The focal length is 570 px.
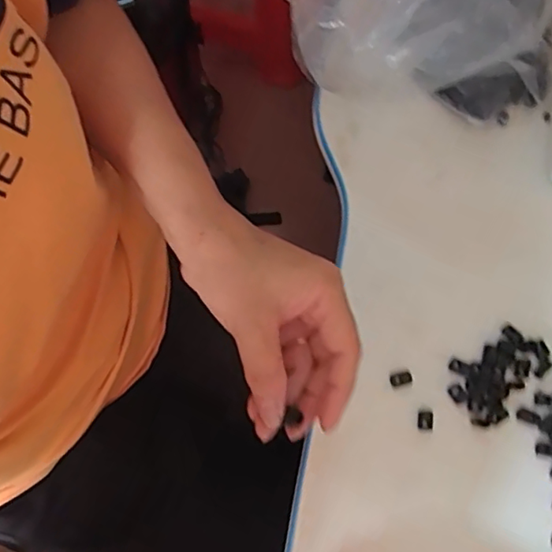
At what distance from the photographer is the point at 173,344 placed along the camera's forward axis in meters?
0.491

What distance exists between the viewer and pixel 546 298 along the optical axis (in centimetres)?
43.3

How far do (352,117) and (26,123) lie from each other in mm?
274

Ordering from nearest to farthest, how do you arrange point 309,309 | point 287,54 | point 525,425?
point 309,309, point 525,425, point 287,54

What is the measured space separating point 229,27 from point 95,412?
886 millimetres

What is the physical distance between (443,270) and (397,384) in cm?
10.1

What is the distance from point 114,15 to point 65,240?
0.542ft

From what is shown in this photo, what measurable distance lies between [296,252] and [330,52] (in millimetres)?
187

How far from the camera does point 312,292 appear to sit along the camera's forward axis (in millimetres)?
301

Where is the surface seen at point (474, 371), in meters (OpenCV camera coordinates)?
(0.146, 0.070, 0.416)

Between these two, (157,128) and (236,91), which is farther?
(236,91)

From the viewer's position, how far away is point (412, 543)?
1.287 feet

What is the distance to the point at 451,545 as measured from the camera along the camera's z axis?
39.1cm

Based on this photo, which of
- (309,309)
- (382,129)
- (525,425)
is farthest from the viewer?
(382,129)

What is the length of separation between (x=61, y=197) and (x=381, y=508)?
0.971ft

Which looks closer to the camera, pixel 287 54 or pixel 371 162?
pixel 371 162

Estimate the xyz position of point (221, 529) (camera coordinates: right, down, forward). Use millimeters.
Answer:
(-46, 215, 481)

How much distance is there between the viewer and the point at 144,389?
1.574 feet

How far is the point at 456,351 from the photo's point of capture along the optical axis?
0.420 metres

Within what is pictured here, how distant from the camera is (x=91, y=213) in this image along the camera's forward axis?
32.5cm

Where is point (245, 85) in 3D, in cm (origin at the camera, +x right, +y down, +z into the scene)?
(-6.2, -39.2, 116.3)

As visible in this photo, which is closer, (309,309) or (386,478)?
(309,309)

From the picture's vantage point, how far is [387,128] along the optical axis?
471mm
